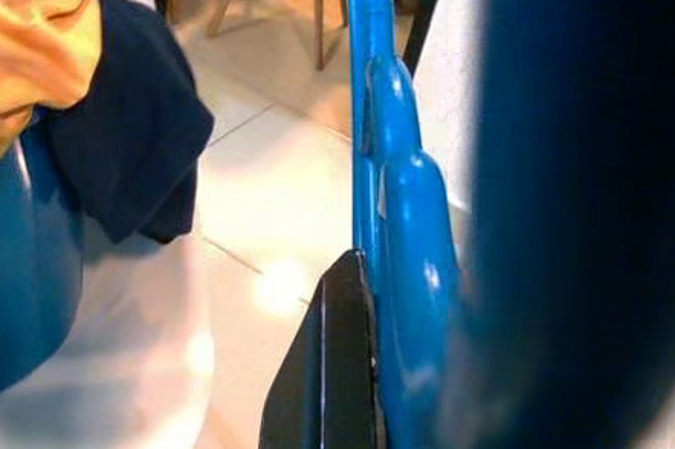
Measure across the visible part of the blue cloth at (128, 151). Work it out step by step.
Physical size: about 13.1 cm
Opposite edges: (97, 219), (178, 45)
Size in the image = sqrt((178 - 97)^2 + (219 - 45)^2) = 192 px
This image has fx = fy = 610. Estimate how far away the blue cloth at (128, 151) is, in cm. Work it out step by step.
Depth = focal length * physical size / size in the image = 610 * 13.1 / 192 = 41.6 cm
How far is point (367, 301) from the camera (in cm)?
8.2
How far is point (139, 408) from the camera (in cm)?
51.1
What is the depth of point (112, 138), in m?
0.371
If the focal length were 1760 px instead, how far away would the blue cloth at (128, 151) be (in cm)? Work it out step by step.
Depth = focal length * physical size / size in the image = 1760 * 13.1 / 192 = 120.1 cm
